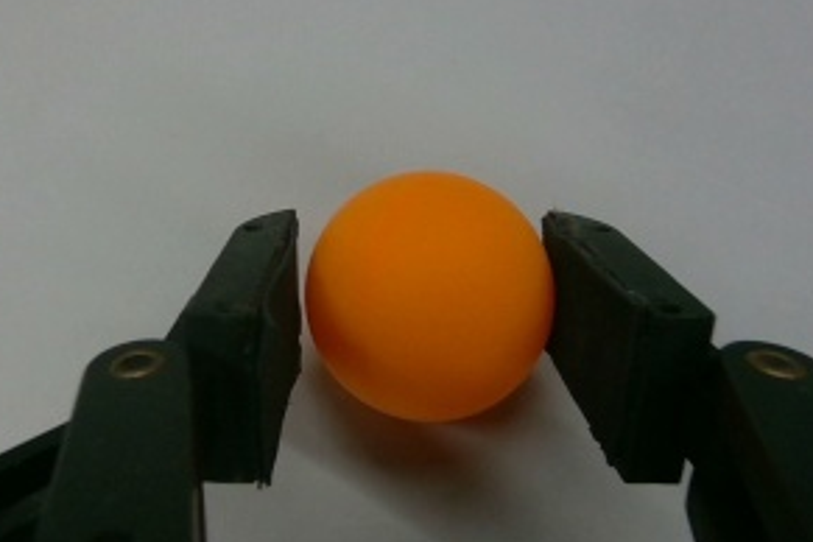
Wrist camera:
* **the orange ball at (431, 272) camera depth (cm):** 8.1
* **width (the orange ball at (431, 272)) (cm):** 3.5
